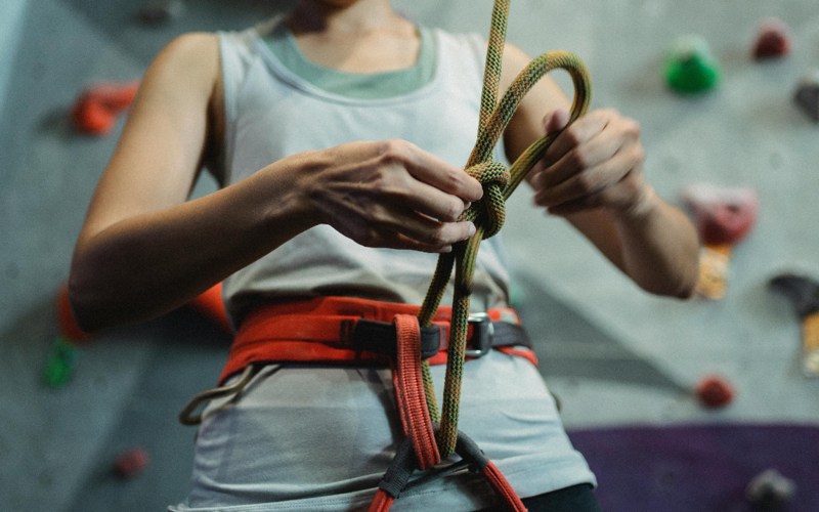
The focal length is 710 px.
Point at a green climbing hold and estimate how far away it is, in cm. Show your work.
Location: (690, 66)
Endpoints: (678, 38), (703, 91)
Size in the image = √((703 - 678)² + (91 - 38)²) = 59 px
True size ≈ 9.7 cm
Distance = focal length · true size / size in the image = 710 · 9.7 / 59 = 116.7 cm
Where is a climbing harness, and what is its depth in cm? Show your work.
Location: (348, 340)
Endpoints: (179, 414), (517, 322)
Size in the image = √((517 - 179)² + (414 - 322)²) = 350 px
True size ≈ 29.0 cm
Distance = focal length · true size / size in the image = 710 · 29.0 / 350 = 58.8 cm
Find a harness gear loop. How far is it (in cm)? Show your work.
Location: (215, 394)
Endpoints: (179, 420), (260, 366)
Size in the image = √((260 - 179)² + (420 - 366)²) = 97 px
True size ≈ 8.1 cm
Distance = focal length · true size / size in the image = 710 · 8.1 / 97 = 59.3 cm
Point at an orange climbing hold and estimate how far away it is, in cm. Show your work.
Location: (101, 107)
Endpoints: (75, 127), (137, 82)
Size in the image = √((137 - 75)² + (127 - 82)²) = 77 px
True size ≈ 11.6 cm
Distance = focal length · true size / size in the image = 710 · 11.6 / 77 = 107.0 cm
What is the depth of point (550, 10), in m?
1.193
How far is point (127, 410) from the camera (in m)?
1.015
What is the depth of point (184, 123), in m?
0.658
